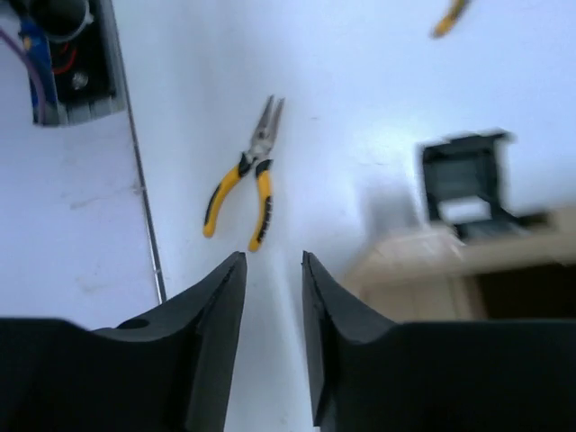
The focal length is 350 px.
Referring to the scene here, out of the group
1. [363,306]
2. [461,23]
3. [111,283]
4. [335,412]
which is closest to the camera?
[335,412]

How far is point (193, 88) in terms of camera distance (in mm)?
395

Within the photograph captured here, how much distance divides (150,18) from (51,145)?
190 mm

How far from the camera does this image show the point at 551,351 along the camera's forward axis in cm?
3.2

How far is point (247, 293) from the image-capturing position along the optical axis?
0.373 m

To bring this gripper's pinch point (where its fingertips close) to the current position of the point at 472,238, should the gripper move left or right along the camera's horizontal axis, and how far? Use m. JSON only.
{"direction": "right", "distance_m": 0.106}

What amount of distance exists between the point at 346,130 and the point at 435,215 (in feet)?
0.565

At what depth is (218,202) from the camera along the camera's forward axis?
1.225 feet

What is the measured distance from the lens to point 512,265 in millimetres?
184

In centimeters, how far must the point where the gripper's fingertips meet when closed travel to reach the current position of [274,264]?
22.4

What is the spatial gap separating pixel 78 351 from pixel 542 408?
0.043 m

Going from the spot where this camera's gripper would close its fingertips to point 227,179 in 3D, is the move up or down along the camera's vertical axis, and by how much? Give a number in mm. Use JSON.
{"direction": "up", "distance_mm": 61}

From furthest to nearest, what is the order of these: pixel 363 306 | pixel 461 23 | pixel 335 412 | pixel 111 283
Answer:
pixel 111 283, pixel 461 23, pixel 363 306, pixel 335 412

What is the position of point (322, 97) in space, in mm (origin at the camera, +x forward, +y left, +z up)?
(373, -36, 131)

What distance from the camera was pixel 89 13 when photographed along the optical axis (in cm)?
39.5

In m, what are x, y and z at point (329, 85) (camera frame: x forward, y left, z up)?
(0.373, -0.044, 0.145)

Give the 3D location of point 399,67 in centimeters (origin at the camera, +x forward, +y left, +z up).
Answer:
(36.4, -11.5, 15.9)

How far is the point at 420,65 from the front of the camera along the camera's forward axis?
36.1 cm

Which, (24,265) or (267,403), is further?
(24,265)

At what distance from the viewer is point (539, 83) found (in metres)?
0.344

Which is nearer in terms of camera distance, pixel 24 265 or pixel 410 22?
pixel 410 22

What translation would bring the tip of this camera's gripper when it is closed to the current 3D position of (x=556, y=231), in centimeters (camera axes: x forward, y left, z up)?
(2.9, -14.4, 1.1)

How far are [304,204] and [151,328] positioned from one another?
30.6cm

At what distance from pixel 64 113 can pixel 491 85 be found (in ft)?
1.549

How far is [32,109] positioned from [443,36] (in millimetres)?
475

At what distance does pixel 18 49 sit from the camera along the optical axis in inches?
15.91

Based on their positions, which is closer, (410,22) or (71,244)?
(410,22)
